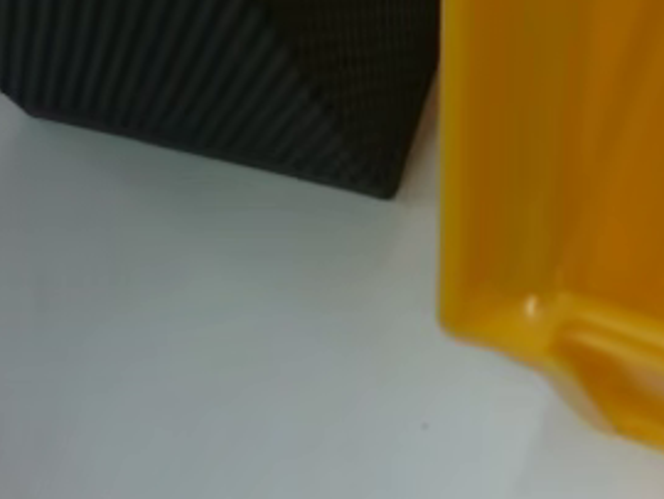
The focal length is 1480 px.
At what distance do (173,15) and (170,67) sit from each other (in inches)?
0.82

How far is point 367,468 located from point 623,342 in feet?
0.238

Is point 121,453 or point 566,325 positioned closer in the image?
point 566,325

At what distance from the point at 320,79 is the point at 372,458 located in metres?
0.062

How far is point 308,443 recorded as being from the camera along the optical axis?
0.235 m

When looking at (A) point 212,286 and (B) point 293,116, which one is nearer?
(B) point 293,116

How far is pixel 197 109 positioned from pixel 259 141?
0.44 inches

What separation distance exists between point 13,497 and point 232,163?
0.211 feet

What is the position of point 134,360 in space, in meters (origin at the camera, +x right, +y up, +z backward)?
(-0.032, -0.018, -0.247)

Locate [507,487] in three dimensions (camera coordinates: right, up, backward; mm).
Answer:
(27, -36, -224)

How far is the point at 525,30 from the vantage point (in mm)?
145

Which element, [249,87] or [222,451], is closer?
[249,87]

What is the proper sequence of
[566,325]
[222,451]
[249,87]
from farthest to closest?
[222,451]
[249,87]
[566,325]

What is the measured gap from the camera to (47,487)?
24.4 centimetres

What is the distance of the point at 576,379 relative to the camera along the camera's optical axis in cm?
17.4

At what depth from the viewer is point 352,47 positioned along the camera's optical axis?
0.695 feet

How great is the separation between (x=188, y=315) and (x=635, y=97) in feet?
0.313

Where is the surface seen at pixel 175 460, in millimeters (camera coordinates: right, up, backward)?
(-24, -33, -239)

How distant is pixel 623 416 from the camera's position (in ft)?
0.609

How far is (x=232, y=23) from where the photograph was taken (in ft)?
0.623

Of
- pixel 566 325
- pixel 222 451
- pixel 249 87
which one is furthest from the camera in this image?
pixel 222 451

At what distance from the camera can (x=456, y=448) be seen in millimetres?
228

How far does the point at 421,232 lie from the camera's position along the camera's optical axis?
0.790 feet
